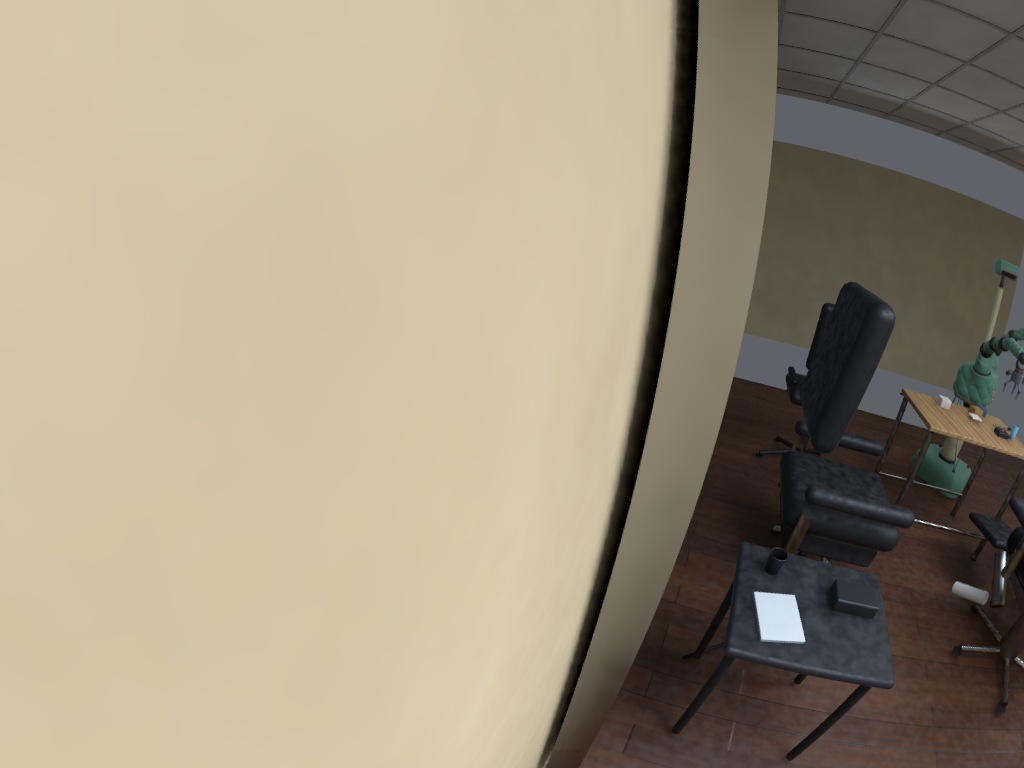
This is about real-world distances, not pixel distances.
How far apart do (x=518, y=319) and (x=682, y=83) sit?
0.381 metres

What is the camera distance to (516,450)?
7.48 inches

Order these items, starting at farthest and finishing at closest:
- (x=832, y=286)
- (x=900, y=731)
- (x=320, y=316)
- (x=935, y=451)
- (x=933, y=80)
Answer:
1. (x=832, y=286)
2. (x=935, y=451)
3. (x=933, y=80)
4. (x=900, y=731)
5. (x=320, y=316)

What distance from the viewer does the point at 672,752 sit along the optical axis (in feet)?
3.904

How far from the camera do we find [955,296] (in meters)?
4.231

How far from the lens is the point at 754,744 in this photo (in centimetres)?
116.8

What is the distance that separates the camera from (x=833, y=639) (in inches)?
37.30

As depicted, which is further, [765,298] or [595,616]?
[765,298]

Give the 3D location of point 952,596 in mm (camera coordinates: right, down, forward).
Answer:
(2496, 1204, 1606)

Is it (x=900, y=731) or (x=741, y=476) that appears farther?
(x=741, y=476)

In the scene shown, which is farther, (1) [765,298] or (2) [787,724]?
(1) [765,298]

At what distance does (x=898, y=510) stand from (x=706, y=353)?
179.6 cm

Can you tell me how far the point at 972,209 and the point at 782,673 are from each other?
650.3 cm

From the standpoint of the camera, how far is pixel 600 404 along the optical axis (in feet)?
1.031

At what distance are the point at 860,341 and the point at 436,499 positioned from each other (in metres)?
1.779

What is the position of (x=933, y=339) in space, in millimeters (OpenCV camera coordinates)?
(5811, -613, 4579)

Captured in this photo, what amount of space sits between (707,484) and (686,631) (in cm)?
118.9

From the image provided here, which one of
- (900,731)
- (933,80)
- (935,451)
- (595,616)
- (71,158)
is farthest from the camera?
(935,451)

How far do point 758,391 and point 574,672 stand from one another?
13.301ft

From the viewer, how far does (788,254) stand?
5.300 meters

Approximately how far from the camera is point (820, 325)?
2.281 meters

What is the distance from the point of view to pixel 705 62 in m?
0.310

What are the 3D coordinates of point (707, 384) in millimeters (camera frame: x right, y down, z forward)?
(184, 0, 414)
